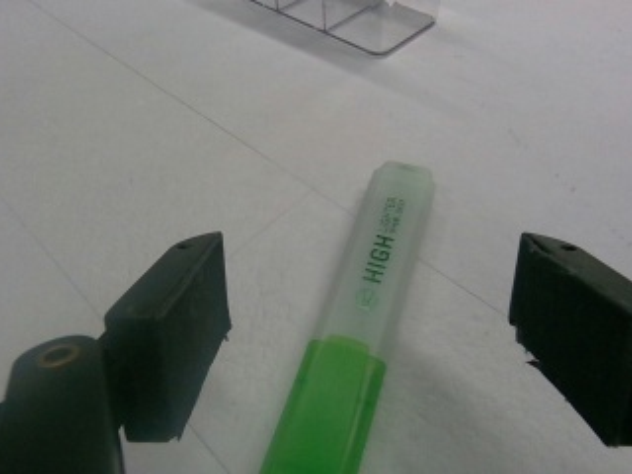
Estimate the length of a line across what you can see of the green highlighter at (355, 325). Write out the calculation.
Physical size ≈ 2.3 cm
Edges: (321, 312), (390, 338)
Apparent size = √((390 - 321)² + (338 - 312)²) = 74 px
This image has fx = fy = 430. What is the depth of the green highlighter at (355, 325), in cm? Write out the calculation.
Depth = focal length × physical size / apparent size = 430 × 2.3 / 74 = 13.4 cm
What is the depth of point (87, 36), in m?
0.268
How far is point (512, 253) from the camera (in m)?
0.163
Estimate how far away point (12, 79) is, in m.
0.240
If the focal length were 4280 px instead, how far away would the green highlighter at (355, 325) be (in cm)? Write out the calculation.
Depth = focal length × physical size / apparent size = 4280 × 2.3 / 74 = 133.0 cm
